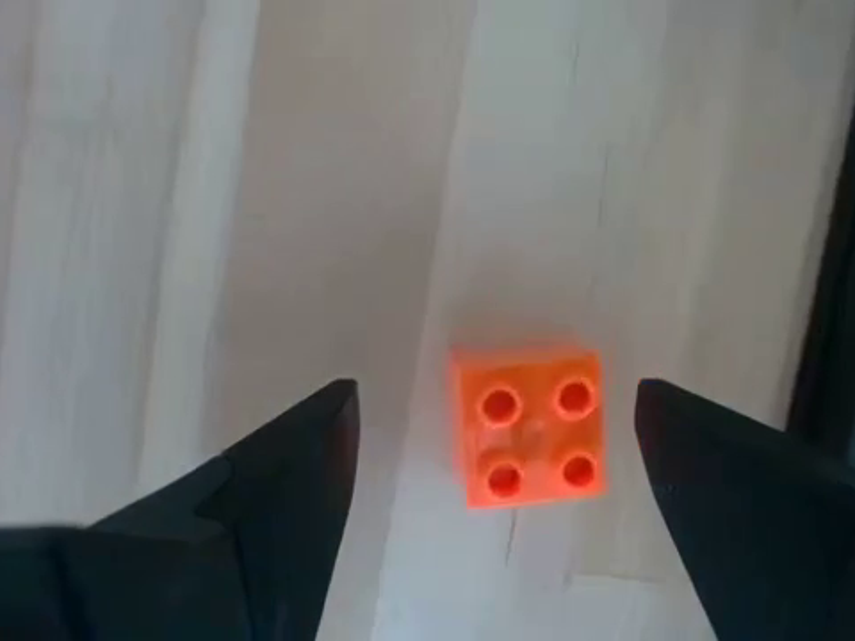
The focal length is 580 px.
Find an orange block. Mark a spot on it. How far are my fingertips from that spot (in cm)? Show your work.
Where the fingertips would meet: at (491, 416), depth ≈ 10.9 cm
Orange block: at (528, 392), depth ≈ 12.2 cm
Forward = object depth − fingertip depth = 12.2 − 10.9 = 1.3 cm
Right of the fingertips ≈ 0.9 cm
Down from the fingertips ≈ -0.3 cm
Distance = √(forward² + right² + down²) = √(1.3² + 0.9² + (-0.3)²) = 1.6 cm
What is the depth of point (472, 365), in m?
0.129
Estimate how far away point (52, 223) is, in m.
0.130
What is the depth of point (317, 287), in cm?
13.8
